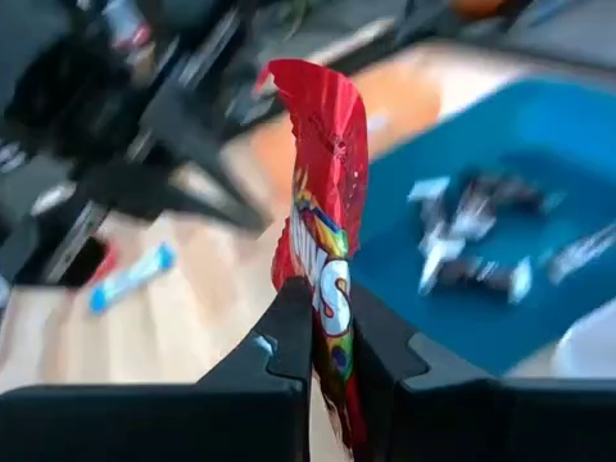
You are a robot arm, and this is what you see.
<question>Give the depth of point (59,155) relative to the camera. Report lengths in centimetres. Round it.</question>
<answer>19 centimetres.</answer>
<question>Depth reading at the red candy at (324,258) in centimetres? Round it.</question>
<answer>9 centimetres.</answer>
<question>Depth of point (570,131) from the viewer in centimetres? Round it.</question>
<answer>37 centimetres.</answer>
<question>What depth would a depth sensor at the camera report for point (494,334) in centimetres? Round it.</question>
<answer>28 centimetres.</answer>
